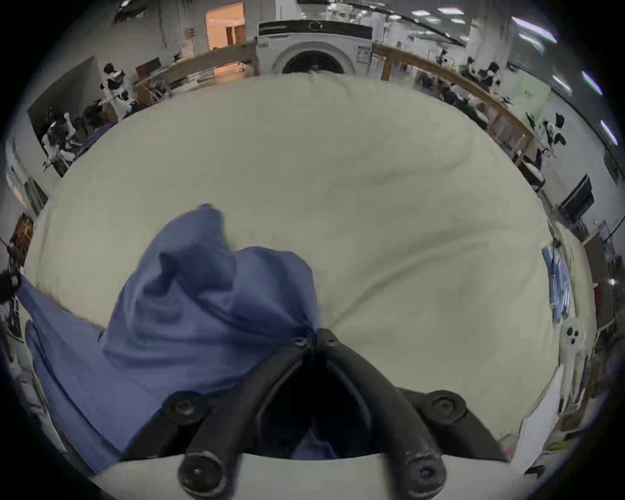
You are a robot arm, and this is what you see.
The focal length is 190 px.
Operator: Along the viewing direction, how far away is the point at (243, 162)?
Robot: 17.0 centimetres
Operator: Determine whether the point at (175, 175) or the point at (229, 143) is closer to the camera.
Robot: the point at (175, 175)
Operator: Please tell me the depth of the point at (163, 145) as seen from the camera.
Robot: 20.3 centimetres
